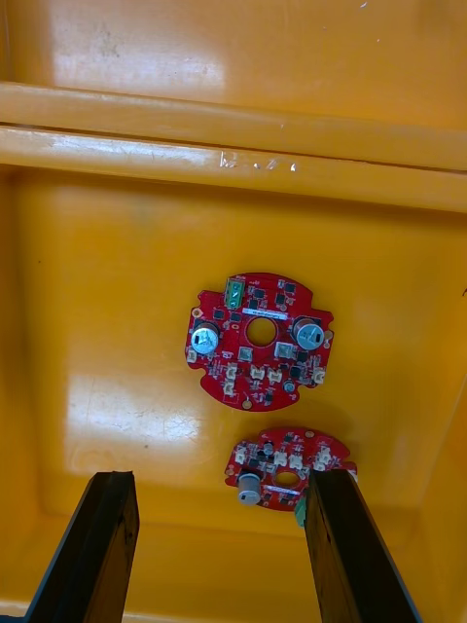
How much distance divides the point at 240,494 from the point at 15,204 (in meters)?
0.241

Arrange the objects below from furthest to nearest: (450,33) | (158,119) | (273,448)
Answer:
(273,448) → (450,33) → (158,119)

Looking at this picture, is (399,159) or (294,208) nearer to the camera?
(399,159)

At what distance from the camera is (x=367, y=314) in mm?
245

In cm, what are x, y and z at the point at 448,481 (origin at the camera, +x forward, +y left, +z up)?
(27.0, -16.0, -12.8)

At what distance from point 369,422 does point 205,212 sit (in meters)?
0.186

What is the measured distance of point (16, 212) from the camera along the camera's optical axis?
231mm

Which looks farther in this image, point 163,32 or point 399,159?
point 163,32

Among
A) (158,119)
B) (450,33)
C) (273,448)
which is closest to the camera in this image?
(158,119)

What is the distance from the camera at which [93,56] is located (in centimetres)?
20.4

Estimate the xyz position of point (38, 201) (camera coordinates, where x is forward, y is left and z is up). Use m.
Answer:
(0.229, 0.112, 0.060)

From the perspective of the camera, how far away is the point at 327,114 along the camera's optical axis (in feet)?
0.684

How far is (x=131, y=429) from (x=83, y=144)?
20.2cm

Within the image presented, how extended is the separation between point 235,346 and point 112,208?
0.113 metres

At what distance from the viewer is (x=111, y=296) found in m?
0.247

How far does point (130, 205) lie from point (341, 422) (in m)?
0.205

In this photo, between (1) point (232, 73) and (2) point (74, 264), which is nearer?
(1) point (232, 73)

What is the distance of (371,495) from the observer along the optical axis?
29.5 centimetres

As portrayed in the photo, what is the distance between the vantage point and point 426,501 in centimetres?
29.1

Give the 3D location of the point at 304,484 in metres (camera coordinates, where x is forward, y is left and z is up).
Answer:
(0.285, -0.060, -0.136)

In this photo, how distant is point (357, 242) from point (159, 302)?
12.9 centimetres

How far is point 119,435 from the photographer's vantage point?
0.930 ft

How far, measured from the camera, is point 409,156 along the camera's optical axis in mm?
154
